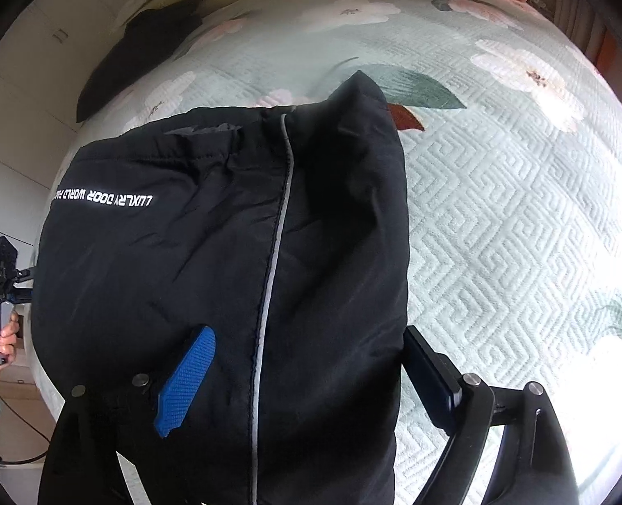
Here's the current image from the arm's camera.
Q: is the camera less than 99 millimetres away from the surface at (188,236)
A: No.
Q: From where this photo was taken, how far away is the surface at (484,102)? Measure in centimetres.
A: 18.5 centimetres.
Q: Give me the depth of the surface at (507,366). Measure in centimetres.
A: 12.6 centimetres.
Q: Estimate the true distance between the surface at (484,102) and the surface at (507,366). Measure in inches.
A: 10.0 inches.
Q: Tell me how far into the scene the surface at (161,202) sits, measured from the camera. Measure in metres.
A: 0.161 metres.
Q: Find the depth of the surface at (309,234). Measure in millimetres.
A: 150 millimetres.
